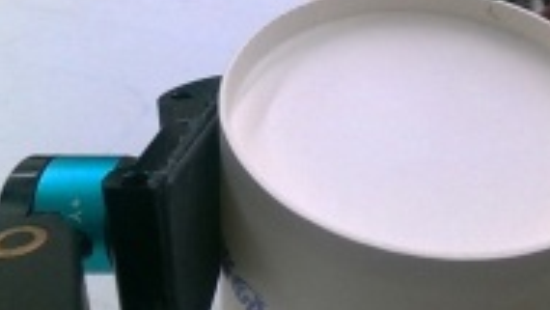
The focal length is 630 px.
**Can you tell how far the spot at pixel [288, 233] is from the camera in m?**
0.073 m

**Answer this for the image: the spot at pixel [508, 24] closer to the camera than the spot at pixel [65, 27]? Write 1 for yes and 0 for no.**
1

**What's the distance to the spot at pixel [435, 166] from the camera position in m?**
0.078 m

